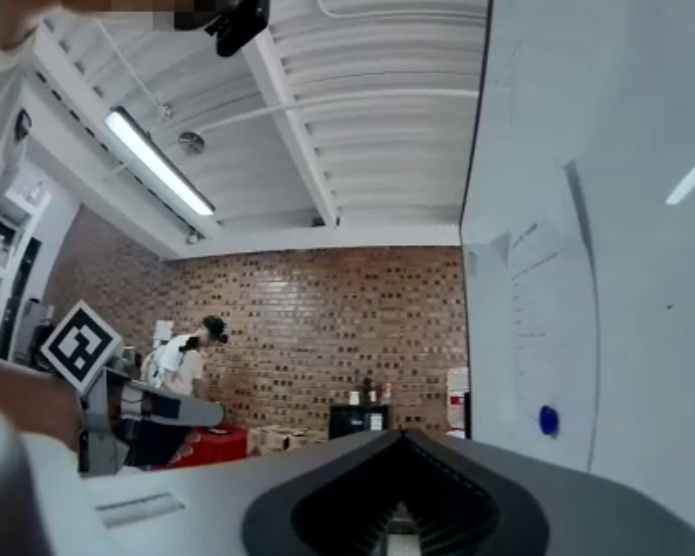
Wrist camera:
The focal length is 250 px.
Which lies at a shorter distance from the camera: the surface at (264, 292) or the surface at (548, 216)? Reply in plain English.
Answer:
The surface at (548, 216) is nearer the lens.
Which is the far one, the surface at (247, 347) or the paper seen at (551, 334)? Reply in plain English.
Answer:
The surface at (247, 347) is deeper.
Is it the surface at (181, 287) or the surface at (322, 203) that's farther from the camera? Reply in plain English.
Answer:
That's the surface at (181, 287).
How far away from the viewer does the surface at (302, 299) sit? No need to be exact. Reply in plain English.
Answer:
Somewhere near 7 ft.
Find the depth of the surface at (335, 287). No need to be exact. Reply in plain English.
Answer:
Estimated at 7 ft.
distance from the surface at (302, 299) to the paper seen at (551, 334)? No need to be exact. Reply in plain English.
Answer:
Around 7 ft, point to point.
